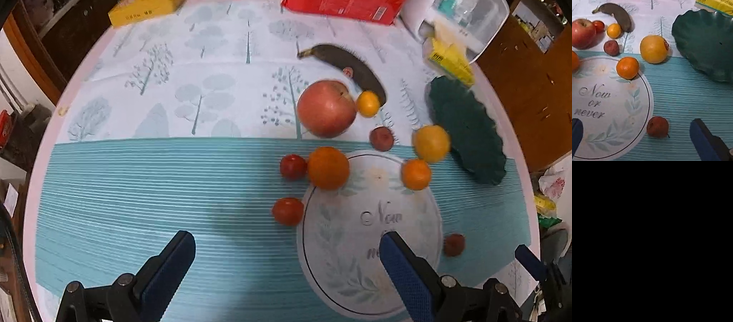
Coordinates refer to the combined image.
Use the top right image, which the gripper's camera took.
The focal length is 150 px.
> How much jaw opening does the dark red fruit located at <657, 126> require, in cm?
3.1cm or so.
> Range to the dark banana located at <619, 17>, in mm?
That's 347mm.
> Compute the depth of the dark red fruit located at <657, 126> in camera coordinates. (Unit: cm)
It's about 20.1cm away.
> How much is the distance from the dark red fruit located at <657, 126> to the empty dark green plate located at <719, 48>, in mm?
Straight line: 231mm.
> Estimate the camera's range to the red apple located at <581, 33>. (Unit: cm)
It's roughly 28.5cm from the lens.
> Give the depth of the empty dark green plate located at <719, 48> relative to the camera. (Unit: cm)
Estimated at 30.6cm.
